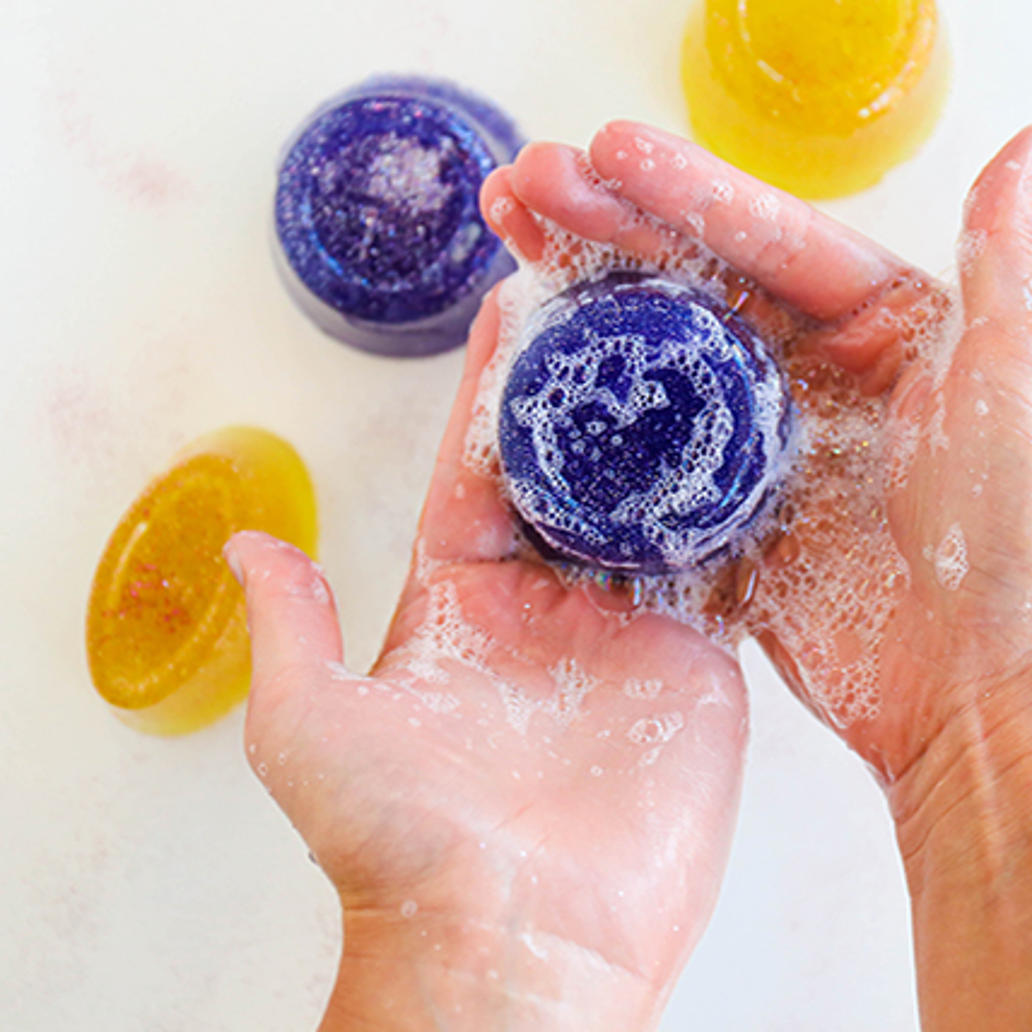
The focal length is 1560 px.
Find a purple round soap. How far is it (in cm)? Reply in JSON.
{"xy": [640, 425], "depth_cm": 31.3}
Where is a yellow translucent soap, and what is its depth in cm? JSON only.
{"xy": [191, 579], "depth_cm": 37.6}
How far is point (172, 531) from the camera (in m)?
0.380
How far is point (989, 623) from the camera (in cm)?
30.4
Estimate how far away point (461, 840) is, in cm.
28.2
